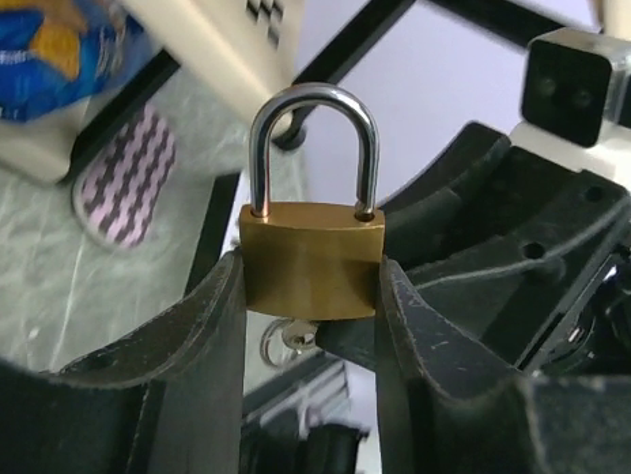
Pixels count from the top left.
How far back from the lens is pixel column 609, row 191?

184 millimeters

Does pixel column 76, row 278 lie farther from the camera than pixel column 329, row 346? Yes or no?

yes

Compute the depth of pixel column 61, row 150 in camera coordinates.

425 millimeters

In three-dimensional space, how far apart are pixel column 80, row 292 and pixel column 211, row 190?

221 millimeters

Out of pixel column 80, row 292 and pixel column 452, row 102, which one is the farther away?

pixel column 452, row 102

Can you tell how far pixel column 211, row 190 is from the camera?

646 millimeters

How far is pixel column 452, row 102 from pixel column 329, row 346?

730 millimeters

